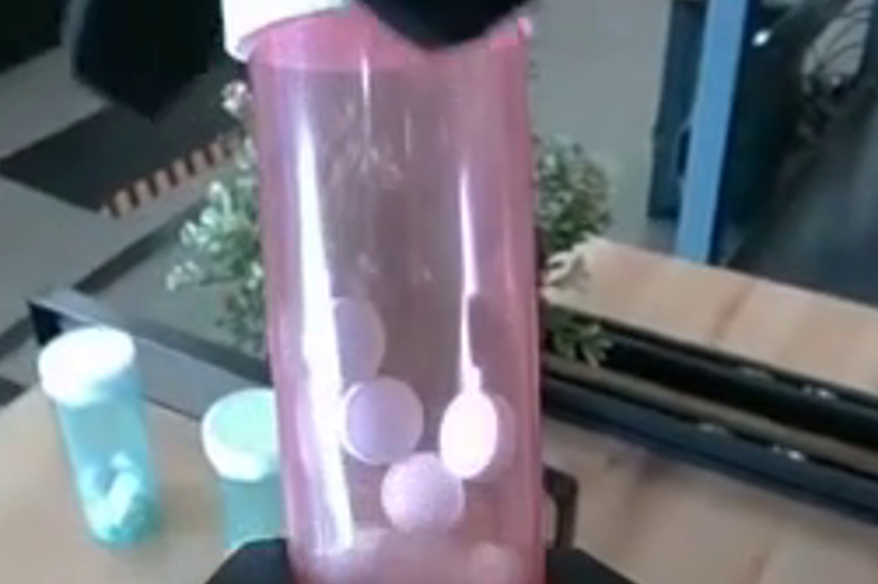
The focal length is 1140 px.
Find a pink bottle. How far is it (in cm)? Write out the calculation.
Pixel: (386, 117)
Opposite edges: (269, 327), (533, 295)
Span in pixels = sqrt((533 - 269)**2 + (327 - 295)**2) = 266 px
Physical span ~ 2.3 cm
Distance = focal length * physical span / span in pixels = 1140 * 2.3 / 266 = 9.9 cm
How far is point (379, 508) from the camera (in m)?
0.095
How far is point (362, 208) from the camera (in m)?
0.094
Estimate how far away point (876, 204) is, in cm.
217.9
